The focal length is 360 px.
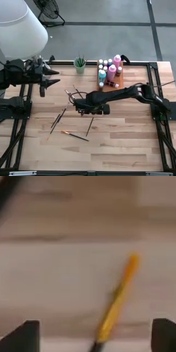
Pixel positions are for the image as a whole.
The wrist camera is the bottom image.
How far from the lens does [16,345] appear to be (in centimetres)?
8.3

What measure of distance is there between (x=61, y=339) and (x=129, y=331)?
0.03 meters

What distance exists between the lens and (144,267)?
145 millimetres

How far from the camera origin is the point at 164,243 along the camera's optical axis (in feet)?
0.47

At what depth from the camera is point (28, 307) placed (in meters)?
0.15

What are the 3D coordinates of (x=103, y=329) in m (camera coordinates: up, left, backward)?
(-0.028, -0.006, -0.153)

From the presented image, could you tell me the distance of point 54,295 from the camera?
0.487 feet

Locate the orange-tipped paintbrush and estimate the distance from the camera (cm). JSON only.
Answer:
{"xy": [115, 297], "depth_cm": 14.9}

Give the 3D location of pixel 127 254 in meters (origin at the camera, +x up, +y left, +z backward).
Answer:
(0.004, -0.016, -0.144)

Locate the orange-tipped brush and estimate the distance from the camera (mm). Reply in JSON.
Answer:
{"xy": [101, 338], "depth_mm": 154}

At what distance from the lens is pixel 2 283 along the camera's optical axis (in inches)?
5.76

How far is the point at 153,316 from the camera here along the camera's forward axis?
0.15m

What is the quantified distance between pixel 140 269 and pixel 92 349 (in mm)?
41

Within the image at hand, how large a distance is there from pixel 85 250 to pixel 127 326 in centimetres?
3.8

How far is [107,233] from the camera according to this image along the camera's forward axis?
0.14 metres

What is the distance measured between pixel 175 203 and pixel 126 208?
0.061 ft
